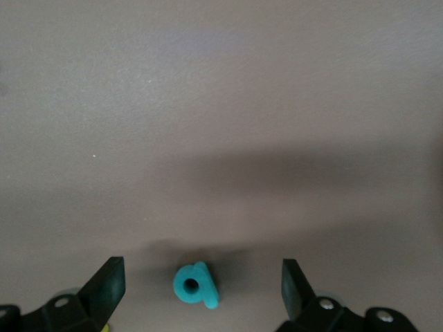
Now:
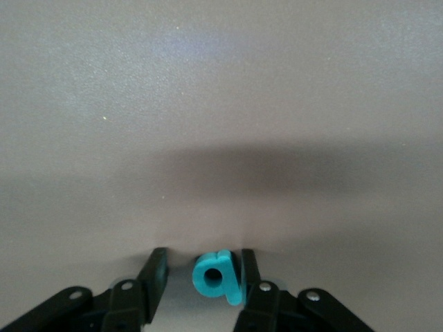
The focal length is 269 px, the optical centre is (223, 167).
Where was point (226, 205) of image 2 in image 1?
[200, 223]
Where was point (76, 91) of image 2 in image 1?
[71, 130]
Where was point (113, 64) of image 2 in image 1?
[100, 108]
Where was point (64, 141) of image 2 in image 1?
[62, 171]
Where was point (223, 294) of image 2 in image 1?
[201, 300]
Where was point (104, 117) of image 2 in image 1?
[95, 151]
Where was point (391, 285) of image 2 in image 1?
[348, 289]
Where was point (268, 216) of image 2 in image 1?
[236, 231]
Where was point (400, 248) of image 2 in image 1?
[354, 257]
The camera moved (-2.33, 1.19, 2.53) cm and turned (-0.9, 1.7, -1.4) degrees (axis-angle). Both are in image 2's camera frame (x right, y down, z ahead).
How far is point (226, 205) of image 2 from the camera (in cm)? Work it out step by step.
Match in image 1: (200, 223)
Lens distortion: small
Without the rotation = (200, 223) rotated by (0.9, -1.7, 1.4) degrees = (191, 218)
Disparity in x = 191 − 226 = -35 px
Pixels from centre = 191 − 223 = -32 px
Depth = (focal length × move right − pixels from centre × move ahead) / disparity = (269 × (-2.33) − (-32) × 2.53) / (-35) = (-626.77 − (-80.96)) / (-35) = -545.81 / (-35) = 15.6 cm
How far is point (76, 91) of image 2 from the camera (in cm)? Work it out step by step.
Match in image 1: (71, 130)
Lens distortion: small
Without the rotation = (71, 130) rotated by (0.9, -1.7, 1.4) degrees = (61, 121)
Disparity in y = 121 − 91 = 30 px
Pixels from centre = 121 − 167 = -46 px
Depth = (focal length × move down − pixels from centre × move ahead) / disparity = (269 × 1.19 − (-46) × 2.53) / 30 = (320.11 − (-116.38)) / 30 = 436.49 / 30 = 14.5 cm
